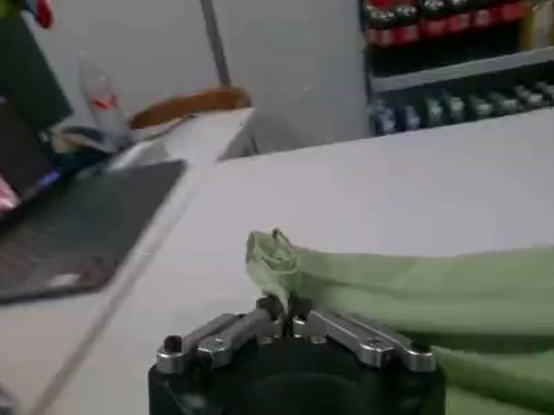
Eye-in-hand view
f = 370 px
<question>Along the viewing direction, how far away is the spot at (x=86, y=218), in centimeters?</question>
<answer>52.8 cm.</answer>
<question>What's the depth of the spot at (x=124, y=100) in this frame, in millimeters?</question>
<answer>1997 mm.</answer>
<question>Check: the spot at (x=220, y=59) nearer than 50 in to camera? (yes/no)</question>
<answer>No.</answer>
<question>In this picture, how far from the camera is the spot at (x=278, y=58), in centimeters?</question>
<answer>178.8 cm.</answer>
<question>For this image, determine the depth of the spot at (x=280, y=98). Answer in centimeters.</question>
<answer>188.5 cm.</answer>
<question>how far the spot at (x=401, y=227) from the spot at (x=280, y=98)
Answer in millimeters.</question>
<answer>1622 mm.</answer>
